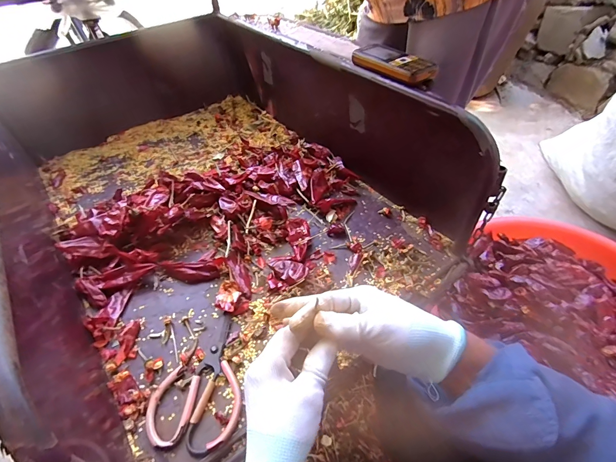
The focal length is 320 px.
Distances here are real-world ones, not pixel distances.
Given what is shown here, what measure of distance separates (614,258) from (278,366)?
913 mm

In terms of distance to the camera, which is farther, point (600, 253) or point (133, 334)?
point (600, 253)

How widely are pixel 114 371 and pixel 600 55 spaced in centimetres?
213.8

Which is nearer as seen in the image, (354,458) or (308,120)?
(354,458)

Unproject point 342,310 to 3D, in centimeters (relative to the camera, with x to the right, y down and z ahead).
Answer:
(3.3, 7.6, 30.8)

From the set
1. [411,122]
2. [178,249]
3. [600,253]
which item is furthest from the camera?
[600,253]

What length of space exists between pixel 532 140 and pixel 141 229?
1.679m

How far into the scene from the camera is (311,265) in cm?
53.6

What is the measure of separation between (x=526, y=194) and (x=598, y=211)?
0.263 m

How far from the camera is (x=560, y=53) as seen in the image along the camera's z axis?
1.583 metres

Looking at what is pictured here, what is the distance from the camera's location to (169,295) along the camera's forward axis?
512mm

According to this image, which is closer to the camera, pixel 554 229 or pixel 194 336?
pixel 194 336

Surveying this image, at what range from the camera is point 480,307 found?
0.708 metres

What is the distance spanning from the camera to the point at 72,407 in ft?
1.268

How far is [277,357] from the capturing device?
0.283 metres

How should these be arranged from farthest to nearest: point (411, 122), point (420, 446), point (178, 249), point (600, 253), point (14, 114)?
point (600, 253) > point (14, 114) > point (178, 249) > point (411, 122) > point (420, 446)

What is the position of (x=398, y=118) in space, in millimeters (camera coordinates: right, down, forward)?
(145, -180, 519)

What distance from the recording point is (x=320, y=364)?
28.9 cm

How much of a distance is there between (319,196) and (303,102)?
23.8 centimetres

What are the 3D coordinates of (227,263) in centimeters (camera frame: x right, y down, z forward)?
(-12.9, 5.2, 52.0)

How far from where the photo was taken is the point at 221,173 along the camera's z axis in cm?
66.4

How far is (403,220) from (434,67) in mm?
253

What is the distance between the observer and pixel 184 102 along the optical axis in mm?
918
